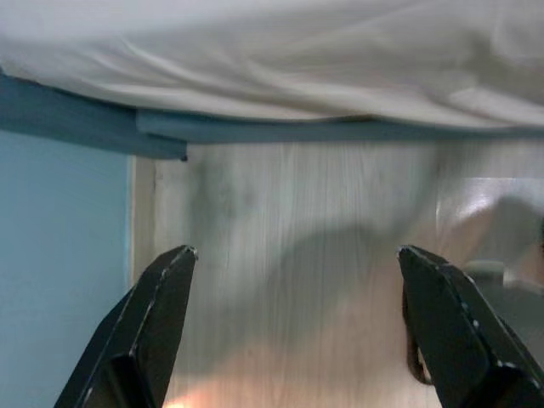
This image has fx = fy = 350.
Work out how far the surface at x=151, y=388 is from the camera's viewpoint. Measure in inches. The depth is 2.8 in.
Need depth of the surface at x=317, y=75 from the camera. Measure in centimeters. Around 32.1 cm.
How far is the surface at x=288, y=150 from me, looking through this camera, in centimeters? The surface at x=288, y=150 sits about 64.7 cm away.
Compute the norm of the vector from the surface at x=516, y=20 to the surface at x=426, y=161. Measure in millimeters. My estimate is 370 mm.
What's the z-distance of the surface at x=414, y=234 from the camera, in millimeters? I'd estimate 595 mm.
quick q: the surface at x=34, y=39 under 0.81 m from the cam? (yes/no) yes
